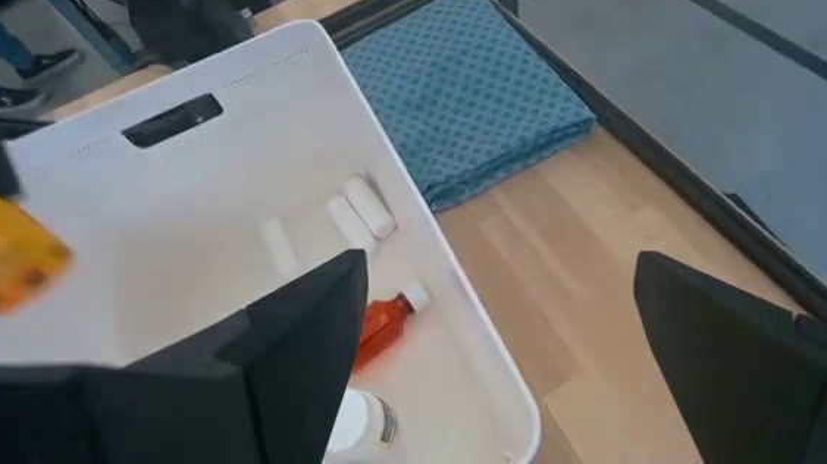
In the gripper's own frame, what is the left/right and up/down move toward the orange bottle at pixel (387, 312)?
7.2 centimetres to the left, 20.4 centimetres down
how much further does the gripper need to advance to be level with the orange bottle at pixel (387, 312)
28.6 centimetres
